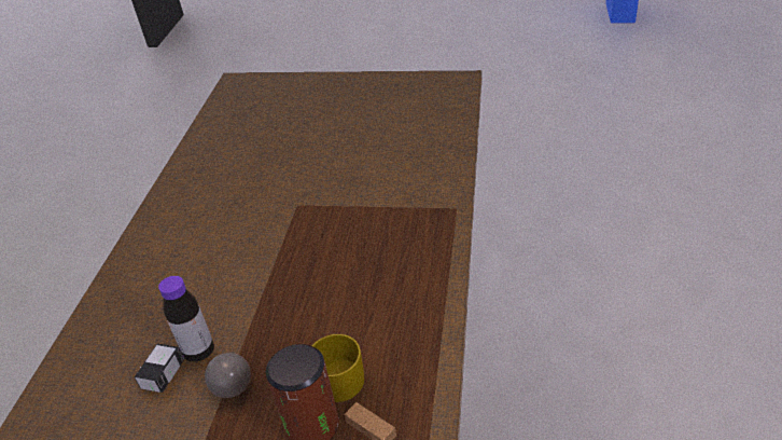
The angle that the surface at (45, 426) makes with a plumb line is 90 deg.
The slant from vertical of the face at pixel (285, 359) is 90 deg.
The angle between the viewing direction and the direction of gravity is 50 deg.
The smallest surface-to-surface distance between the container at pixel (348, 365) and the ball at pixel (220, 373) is 7.8 cm.
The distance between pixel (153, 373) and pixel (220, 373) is 10.7 cm.
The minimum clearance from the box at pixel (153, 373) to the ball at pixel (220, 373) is 6.1 cm.
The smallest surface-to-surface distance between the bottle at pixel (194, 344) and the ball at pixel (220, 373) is 4.4 cm.
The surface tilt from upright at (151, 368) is 90 deg.
